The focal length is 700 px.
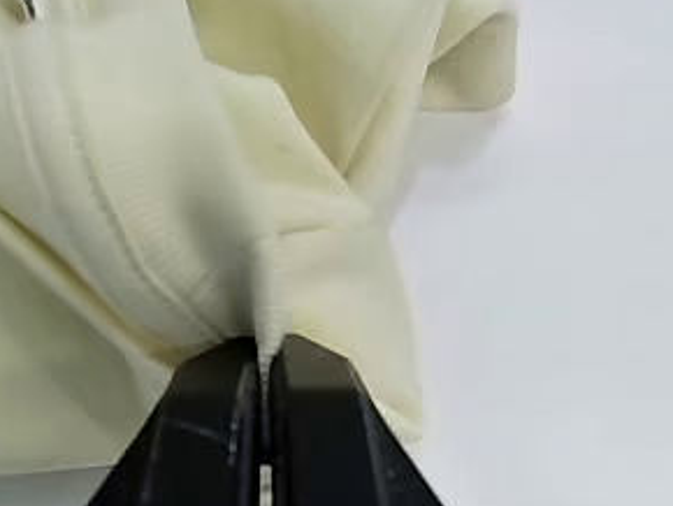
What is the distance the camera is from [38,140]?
0.088 metres

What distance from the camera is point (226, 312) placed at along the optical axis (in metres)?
0.094

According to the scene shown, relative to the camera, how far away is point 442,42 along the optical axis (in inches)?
5.76

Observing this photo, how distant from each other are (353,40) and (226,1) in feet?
0.102

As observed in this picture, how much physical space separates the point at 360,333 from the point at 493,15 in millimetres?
74

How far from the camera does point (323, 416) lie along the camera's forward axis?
7.2 cm

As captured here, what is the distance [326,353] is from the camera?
8.1 cm

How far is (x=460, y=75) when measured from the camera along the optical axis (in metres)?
0.170

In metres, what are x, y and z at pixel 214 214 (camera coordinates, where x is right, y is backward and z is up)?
(-0.016, -0.092, 0.005)

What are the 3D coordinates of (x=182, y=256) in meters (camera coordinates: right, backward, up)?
(-0.020, -0.091, 0.000)

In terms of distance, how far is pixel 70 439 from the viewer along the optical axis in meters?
0.110

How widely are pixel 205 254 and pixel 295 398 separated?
0.027 m

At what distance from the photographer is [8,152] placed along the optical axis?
8.9 cm

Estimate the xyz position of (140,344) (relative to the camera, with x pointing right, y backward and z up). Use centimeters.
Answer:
(-2.8, -9.8, -1.3)

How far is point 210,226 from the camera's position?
9.2 centimetres
